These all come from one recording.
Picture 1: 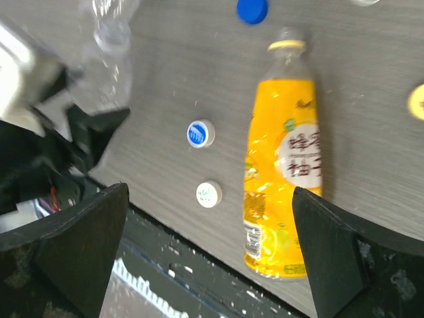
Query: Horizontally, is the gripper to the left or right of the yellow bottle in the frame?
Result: Left.
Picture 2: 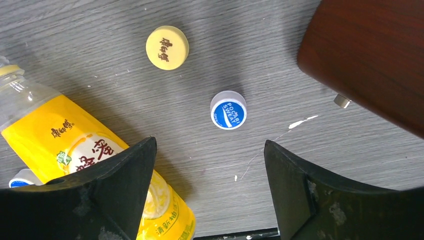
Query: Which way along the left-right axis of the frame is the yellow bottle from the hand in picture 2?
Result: Left.
